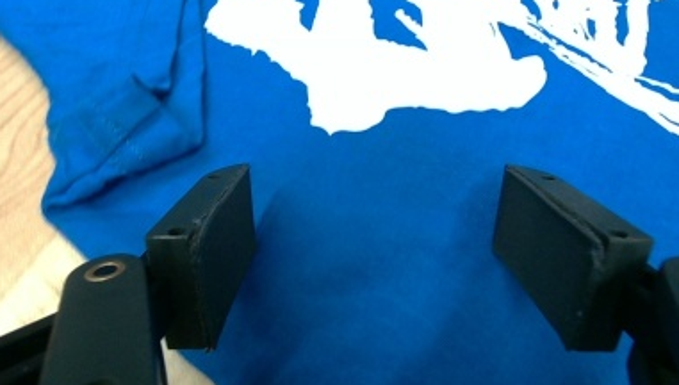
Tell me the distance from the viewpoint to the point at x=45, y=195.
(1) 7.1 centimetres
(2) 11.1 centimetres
2

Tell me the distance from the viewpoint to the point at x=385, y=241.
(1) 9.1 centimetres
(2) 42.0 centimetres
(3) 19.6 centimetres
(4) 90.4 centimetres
1

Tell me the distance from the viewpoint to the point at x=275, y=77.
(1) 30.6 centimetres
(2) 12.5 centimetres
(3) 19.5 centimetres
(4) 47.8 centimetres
2

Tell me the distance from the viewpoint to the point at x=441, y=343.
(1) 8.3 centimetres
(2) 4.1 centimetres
1

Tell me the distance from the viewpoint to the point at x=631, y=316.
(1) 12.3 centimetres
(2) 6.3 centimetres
2

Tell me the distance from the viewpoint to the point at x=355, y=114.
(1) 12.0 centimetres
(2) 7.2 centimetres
1

